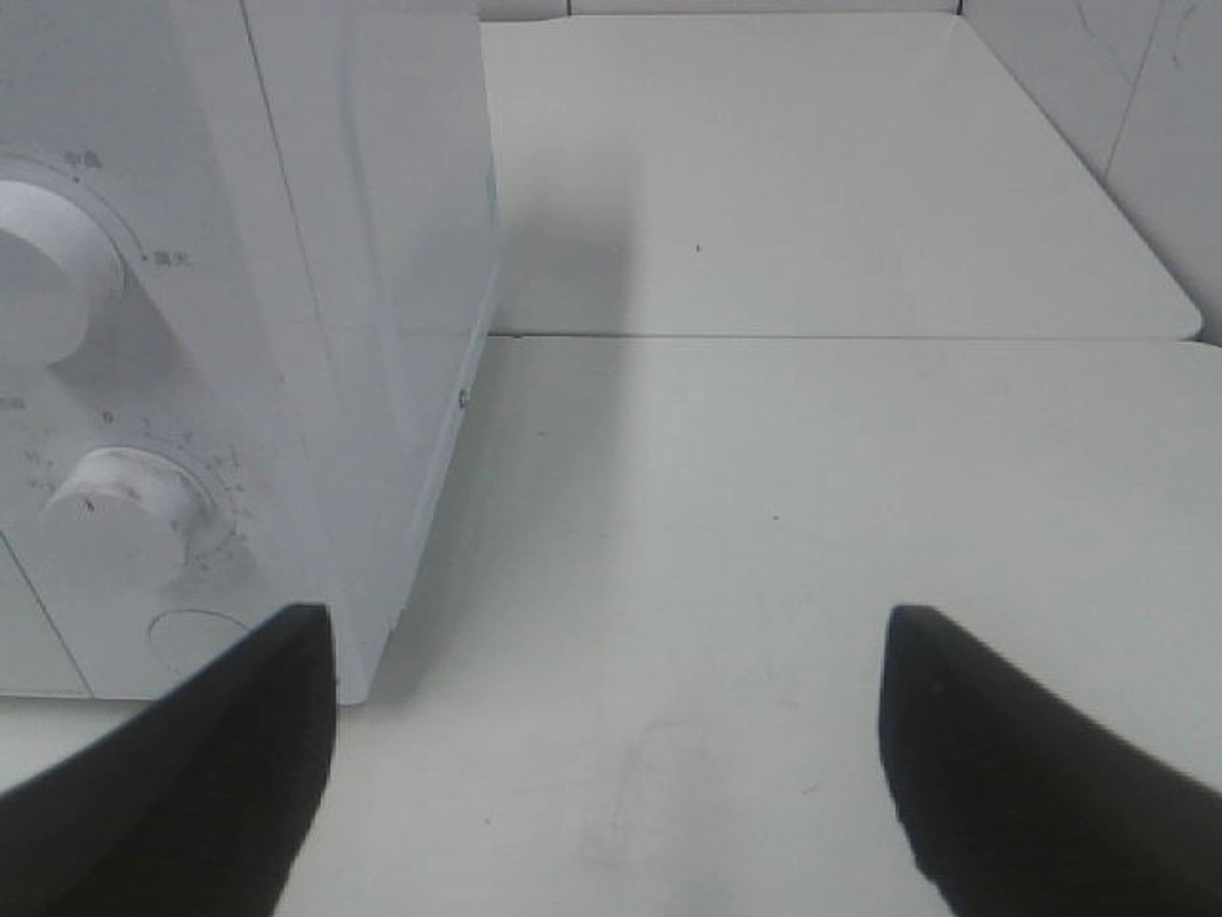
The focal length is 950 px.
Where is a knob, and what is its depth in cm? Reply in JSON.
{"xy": [62, 266], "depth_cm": 19.9}
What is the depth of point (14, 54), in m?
0.187
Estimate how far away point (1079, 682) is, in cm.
34.3
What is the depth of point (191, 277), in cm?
21.7
